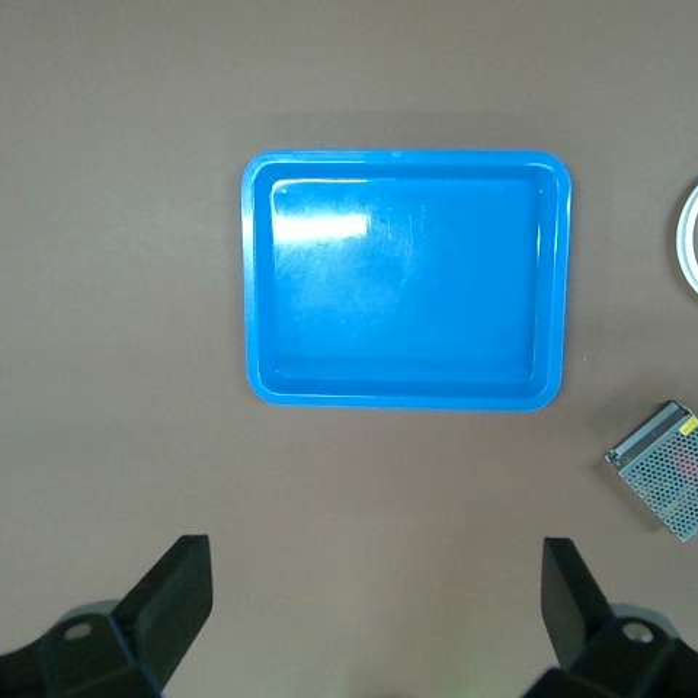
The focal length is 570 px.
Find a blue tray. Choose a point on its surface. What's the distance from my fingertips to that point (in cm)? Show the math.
Where the fingertips would meet: at (376, 568), depth ≈ 16.4 cm
Blue tray: at (404, 269), depth ≈ 60.8 cm
Ahead = object depth - fingertip depth = 60.8 - 16.4 = 44.4 cm
Right of the fingertips ≈ 0.3 cm
Down from the fingertips ≈ -15.4 cm
Distance = √(ahead² + right² + down²) = √(44.4² + 0.3² + (-15.4)²) = 47.0 cm
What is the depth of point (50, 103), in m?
0.594
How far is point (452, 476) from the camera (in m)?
0.645
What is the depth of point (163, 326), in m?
0.628
